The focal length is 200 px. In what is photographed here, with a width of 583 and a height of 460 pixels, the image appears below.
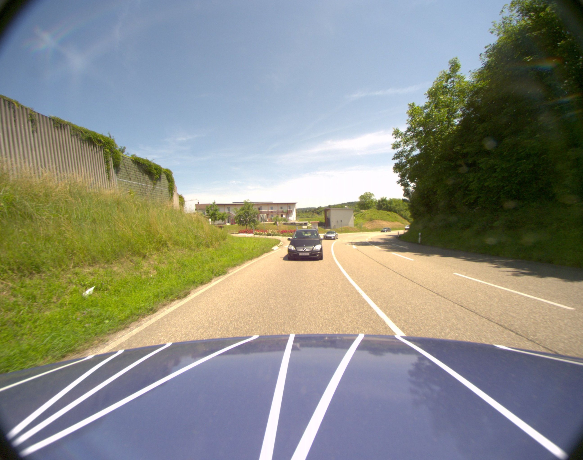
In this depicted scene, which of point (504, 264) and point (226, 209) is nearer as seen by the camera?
point (504, 264)

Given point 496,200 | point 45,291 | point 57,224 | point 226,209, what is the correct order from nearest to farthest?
point 45,291 → point 57,224 → point 496,200 → point 226,209

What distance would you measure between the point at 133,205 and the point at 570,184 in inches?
788

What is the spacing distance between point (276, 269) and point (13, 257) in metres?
6.80

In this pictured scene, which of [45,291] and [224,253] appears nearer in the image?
[45,291]

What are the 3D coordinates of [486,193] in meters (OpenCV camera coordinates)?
(13.25, -2.68, 14.01)

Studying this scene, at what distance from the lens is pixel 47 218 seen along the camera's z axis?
17.8ft

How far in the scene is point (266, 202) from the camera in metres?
69.9

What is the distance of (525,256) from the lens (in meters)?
9.64

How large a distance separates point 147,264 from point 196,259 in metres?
2.35

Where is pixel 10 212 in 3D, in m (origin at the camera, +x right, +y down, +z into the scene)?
(-6.75, -0.48, 4.89)

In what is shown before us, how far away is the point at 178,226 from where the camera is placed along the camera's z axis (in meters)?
10.9

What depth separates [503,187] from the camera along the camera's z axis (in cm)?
1239

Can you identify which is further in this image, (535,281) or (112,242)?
(535,281)

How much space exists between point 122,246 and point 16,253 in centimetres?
230

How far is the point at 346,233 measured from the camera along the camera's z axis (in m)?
53.5

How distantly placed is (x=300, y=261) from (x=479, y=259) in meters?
10.4

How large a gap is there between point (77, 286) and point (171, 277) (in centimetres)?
236

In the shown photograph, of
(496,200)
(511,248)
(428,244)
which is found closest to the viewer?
(511,248)

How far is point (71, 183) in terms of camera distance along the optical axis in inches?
291

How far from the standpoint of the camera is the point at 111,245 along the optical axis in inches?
242

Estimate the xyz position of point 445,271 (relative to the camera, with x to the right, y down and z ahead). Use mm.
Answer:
(6654, 1699, 8920)

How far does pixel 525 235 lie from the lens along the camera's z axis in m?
10.7
